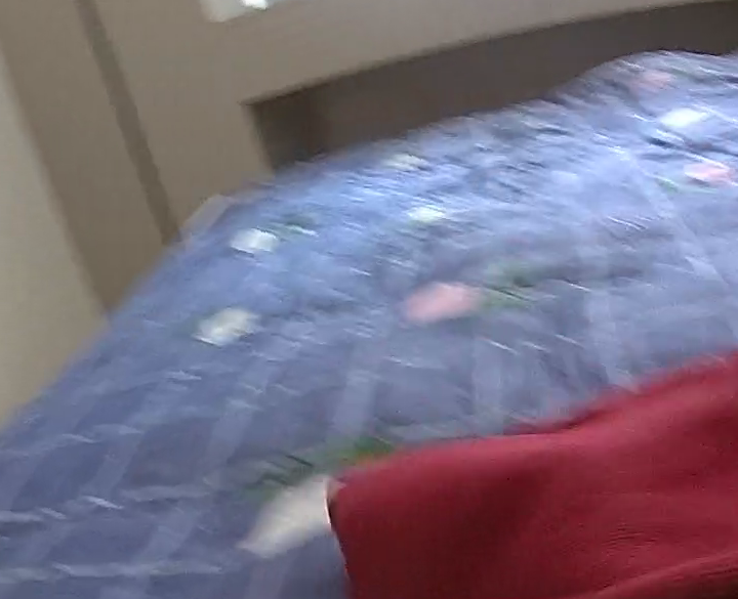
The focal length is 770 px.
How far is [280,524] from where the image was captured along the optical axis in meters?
0.280

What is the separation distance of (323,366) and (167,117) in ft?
4.830

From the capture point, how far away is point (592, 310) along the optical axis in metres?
0.389

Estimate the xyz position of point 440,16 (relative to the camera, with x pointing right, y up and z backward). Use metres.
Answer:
(0.159, 0.630, -1.603)

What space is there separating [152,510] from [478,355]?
17.2 centimetres

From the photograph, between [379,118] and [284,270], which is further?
[379,118]

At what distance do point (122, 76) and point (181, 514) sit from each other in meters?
1.613

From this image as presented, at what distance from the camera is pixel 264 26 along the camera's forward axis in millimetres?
1655

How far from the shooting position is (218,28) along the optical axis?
1647mm

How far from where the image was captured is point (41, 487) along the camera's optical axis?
0.367m

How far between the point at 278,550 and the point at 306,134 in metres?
1.771

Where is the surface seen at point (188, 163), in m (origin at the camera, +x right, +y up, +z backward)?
(-0.422, 0.332, -1.764)

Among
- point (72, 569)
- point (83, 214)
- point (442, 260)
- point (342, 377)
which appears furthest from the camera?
point (83, 214)

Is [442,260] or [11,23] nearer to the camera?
[442,260]

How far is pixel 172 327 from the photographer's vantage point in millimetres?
566

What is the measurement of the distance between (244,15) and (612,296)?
146.5 cm

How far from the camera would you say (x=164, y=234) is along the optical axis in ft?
6.008

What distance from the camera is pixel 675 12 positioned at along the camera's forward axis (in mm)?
1607

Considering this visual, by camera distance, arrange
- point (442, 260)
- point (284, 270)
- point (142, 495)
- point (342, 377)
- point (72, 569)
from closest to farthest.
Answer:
point (72, 569) < point (142, 495) < point (342, 377) < point (442, 260) < point (284, 270)

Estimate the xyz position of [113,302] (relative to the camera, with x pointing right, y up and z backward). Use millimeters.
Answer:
(-657, 5, -1902)

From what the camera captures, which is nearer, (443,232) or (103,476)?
(103,476)

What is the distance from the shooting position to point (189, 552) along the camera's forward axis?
278 millimetres

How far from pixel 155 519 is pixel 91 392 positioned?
197mm
